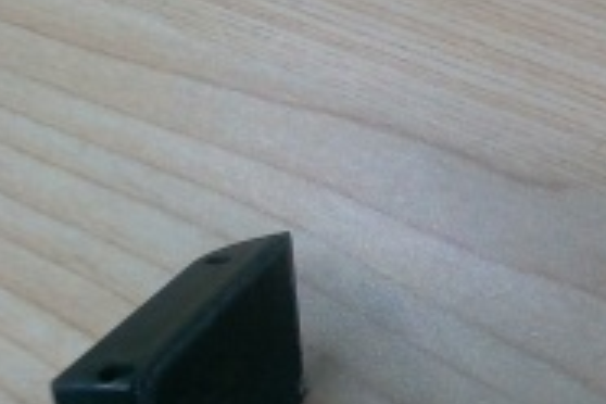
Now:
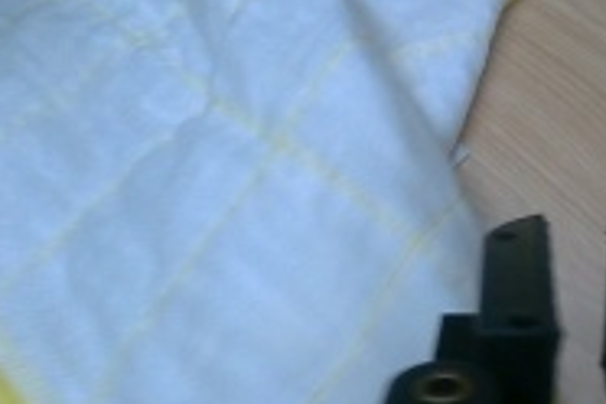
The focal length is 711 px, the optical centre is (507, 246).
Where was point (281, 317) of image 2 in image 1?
out of view
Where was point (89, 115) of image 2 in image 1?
out of view
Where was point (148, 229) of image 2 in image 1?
out of view
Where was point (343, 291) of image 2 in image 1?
out of view
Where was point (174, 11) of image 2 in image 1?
out of view
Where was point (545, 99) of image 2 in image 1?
out of view
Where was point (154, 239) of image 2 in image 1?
out of view
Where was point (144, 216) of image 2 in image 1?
out of view
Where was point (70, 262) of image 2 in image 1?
out of view
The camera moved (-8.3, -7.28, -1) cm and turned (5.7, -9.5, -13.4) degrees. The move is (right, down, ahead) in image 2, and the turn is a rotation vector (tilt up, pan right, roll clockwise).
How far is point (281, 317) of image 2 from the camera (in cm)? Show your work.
In image 1: out of view, so can't triangulate
Estimated depth ≈ 16.8 cm
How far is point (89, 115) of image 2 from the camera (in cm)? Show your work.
In image 1: out of view, so can't triangulate
Estimated depth ≈ 21.0 cm
